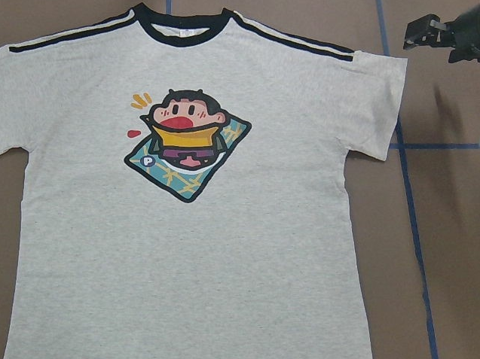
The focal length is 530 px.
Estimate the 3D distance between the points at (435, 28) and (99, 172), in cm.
56.6
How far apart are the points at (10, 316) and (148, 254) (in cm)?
22.8
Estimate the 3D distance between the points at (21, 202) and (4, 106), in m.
0.187
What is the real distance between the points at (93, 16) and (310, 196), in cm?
52.4
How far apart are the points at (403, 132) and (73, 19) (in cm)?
63.2
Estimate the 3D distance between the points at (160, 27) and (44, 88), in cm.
24.5
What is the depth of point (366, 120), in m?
0.915
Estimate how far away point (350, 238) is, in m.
0.835
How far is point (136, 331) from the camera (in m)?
0.787
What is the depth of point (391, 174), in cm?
88.8
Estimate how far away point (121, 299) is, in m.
0.803
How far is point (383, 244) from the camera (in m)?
0.843
